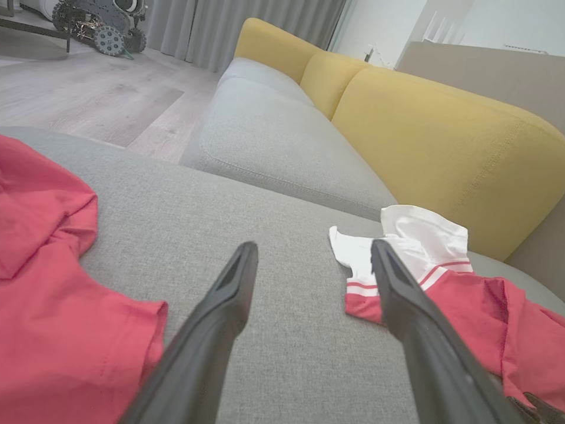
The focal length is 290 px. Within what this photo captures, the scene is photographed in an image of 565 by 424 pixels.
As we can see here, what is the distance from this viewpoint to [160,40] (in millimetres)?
3141

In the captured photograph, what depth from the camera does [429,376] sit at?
2.23 inches

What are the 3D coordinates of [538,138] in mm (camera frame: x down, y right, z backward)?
(-171, 588, -598)

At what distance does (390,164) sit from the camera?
0.950m

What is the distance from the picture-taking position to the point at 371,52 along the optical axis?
6.962 feet

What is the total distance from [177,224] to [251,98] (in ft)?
2.932

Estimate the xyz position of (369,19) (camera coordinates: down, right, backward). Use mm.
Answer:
(-1574, 706, -2311)

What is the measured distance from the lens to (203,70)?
321.6 cm

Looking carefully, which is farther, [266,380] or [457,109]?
[457,109]

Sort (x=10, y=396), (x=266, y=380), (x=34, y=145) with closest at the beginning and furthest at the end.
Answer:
(x=10, y=396) → (x=266, y=380) → (x=34, y=145)

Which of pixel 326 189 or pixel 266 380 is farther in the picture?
pixel 326 189

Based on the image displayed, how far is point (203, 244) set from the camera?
0.287 m

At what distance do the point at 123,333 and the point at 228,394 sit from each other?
0.240 ft

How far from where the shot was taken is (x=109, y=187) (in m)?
0.321

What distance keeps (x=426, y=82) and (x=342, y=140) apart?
36.2cm

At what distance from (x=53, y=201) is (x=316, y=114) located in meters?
1.299

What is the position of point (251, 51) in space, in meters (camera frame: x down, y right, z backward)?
(-1.381, -0.265, -2.551)

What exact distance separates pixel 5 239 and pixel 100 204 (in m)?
0.104

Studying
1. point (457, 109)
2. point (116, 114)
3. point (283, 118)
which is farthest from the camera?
point (116, 114)

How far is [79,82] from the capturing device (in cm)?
161.6

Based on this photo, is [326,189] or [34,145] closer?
[34,145]

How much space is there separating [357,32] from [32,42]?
92.30 inches

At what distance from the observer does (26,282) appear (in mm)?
182
